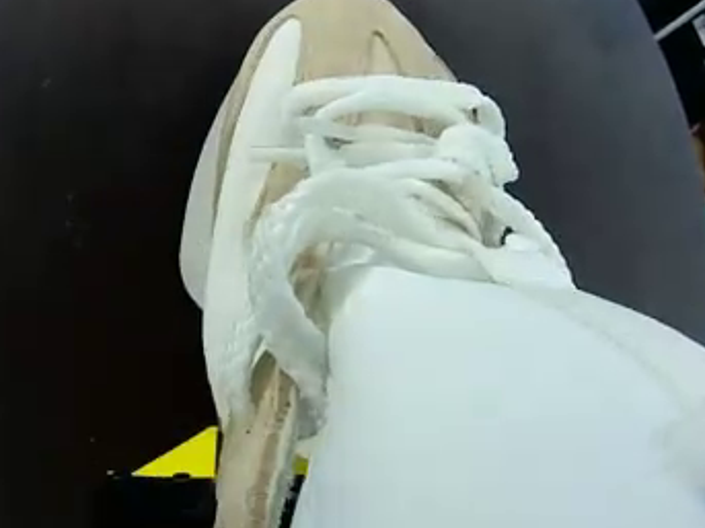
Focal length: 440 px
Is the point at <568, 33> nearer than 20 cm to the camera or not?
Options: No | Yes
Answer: No
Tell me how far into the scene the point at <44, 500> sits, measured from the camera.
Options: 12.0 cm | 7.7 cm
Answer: 12.0 cm
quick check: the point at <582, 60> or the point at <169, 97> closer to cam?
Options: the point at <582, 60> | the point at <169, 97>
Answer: the point at <169, 97>
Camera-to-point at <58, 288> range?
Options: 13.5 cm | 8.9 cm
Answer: 13.5 cm
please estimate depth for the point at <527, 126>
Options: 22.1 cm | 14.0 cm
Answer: 22.1 cm
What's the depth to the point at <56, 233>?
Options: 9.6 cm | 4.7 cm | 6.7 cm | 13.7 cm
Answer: 13.7 cm
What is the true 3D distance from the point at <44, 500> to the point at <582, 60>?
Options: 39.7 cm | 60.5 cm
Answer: 39.7 cm
